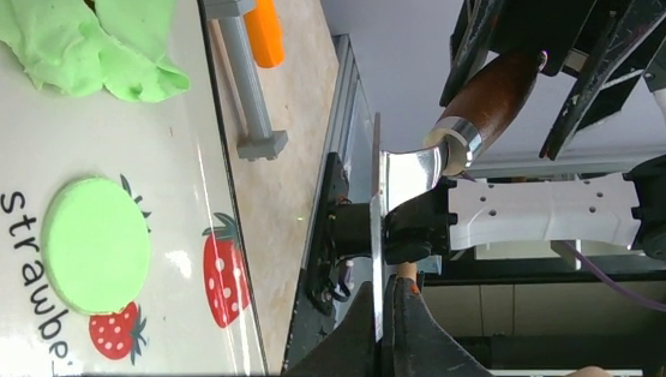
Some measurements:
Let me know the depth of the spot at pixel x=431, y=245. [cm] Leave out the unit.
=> 55.1
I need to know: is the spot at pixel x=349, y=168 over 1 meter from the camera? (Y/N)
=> N
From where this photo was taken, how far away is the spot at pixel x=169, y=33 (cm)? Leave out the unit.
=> 34.5
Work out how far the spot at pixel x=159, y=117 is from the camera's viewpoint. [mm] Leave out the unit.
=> 321
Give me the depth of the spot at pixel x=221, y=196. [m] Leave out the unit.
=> 0.386
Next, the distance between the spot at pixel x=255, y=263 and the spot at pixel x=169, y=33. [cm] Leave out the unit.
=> 18.9
